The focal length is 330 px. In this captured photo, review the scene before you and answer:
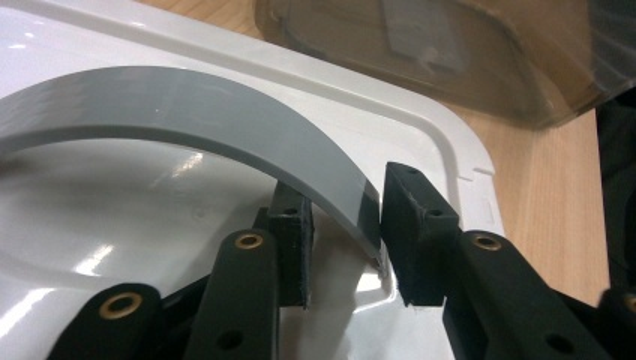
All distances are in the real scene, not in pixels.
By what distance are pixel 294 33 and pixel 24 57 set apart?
0.12 metres

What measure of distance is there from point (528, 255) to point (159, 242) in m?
0.16

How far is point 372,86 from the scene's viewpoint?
0.530ft

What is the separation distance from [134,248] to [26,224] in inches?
1.18

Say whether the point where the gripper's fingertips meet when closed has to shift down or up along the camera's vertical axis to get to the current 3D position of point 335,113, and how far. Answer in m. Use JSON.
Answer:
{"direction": "up", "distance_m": 0.039}

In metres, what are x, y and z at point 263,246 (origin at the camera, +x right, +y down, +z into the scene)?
(-0.011, 0.014, 0.068)

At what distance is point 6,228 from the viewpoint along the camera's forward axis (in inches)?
3.60

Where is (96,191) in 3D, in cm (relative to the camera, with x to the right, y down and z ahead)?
(-7.2, 0.4, 10.4)

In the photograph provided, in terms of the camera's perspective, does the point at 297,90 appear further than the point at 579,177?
No

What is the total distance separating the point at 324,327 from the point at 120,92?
86 mm

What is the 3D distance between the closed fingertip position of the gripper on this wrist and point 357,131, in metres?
0.05

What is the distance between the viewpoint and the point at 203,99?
72 millimetres

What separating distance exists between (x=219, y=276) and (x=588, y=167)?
0.23 meters

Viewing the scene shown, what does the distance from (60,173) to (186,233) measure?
3.9cm

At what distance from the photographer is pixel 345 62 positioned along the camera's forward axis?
6.96 inches

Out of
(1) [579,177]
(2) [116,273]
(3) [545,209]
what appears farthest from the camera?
(1) [579,177]

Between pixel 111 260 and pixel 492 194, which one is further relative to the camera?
pixel 492 194

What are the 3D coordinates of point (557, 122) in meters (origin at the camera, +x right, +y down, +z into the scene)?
(0.158, -0.038, 0.213)

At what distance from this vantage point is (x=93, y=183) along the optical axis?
105 mm

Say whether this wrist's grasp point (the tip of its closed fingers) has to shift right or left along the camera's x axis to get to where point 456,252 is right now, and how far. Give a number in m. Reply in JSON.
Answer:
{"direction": "right", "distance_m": 0.020}

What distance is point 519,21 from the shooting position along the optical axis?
0.27 meters

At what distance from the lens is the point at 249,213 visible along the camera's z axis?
0.10 metres

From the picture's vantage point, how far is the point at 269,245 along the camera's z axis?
69mm

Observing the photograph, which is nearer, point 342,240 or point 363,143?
point 342,240

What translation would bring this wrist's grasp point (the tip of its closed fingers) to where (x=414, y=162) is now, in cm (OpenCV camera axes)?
(3.6, -1.6, 3.9)

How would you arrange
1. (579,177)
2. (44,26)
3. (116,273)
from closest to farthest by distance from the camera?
(116,273), (44,26), (579,177)

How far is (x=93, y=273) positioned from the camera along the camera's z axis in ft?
0.30
